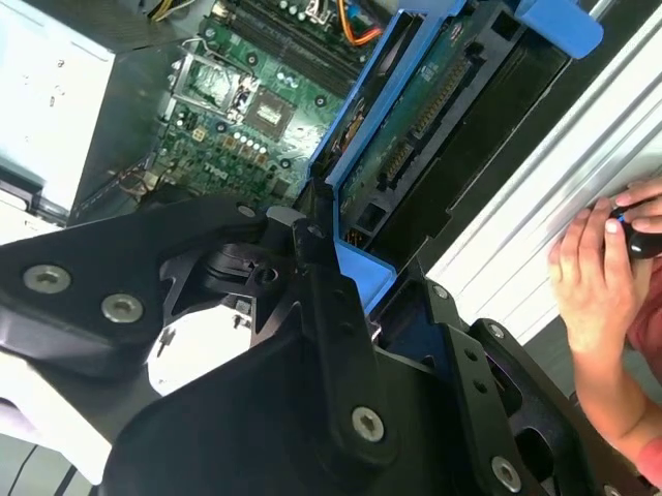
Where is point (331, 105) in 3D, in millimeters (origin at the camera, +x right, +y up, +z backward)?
(2, 138, -403)

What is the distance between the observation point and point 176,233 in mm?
88

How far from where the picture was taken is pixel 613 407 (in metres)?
0.582

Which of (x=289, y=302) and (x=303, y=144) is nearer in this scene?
(x=289, y=302)

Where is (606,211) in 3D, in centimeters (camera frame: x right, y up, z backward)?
(30.4, 3.8, -44.4)

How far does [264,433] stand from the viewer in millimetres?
62

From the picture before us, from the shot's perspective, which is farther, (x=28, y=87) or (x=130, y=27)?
(x=130, y=27)

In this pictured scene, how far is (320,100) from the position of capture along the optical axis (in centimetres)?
40.1

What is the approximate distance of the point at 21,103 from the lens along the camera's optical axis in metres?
0.275

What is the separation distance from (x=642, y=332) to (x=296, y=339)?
842 millimetres

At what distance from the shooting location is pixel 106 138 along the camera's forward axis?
31.0 cm

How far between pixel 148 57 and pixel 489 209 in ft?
1.238

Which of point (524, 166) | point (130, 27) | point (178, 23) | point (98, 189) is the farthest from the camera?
point (524, 166)

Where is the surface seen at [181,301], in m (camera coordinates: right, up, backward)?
(-0.035, -0.013, -0.098)

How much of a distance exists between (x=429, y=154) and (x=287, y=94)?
0.320m

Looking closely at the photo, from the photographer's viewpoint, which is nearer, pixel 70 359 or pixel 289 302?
pixel 70 359

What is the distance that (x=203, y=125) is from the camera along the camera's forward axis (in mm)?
418

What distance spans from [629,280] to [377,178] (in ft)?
1.468

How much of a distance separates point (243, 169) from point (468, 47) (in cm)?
36.5

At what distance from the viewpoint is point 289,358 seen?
0.253 ft

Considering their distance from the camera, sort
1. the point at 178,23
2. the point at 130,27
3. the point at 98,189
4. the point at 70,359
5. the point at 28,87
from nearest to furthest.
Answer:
1. the point at 70,359
2. the point at 28,87
3. the point at 130,27
4. the point at 98,189
5. the point at 178,23

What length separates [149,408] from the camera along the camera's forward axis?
59 mm

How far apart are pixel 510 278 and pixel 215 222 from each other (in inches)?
19.63
